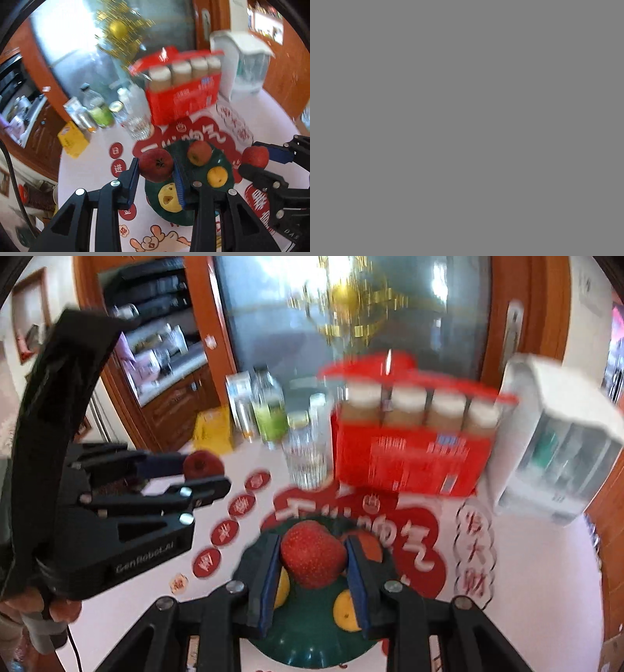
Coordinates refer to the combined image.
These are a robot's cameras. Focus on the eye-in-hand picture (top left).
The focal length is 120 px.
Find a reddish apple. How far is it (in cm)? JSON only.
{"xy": [199, 152], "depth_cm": 27.7}
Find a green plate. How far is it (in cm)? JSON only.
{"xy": [229, 166], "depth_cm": 27.0}
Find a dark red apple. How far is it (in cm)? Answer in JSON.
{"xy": [156, 165], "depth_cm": 10.2}
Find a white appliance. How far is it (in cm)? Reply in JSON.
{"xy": [244, 64], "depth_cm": 31.3}
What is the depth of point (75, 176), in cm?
35.4
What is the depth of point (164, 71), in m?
0.277
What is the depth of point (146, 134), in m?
0.402
